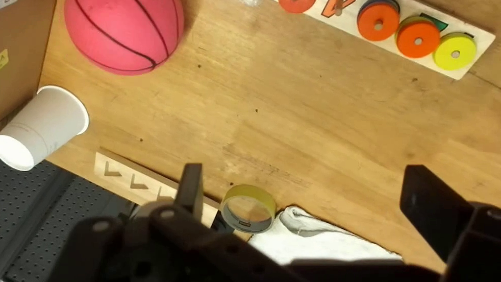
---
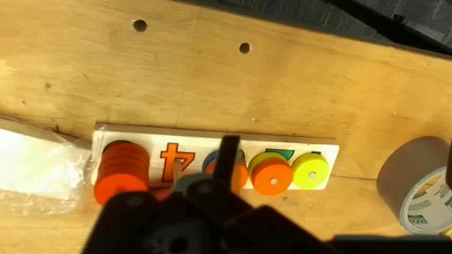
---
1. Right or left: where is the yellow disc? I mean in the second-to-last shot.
right
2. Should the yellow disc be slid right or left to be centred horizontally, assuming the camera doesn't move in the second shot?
left
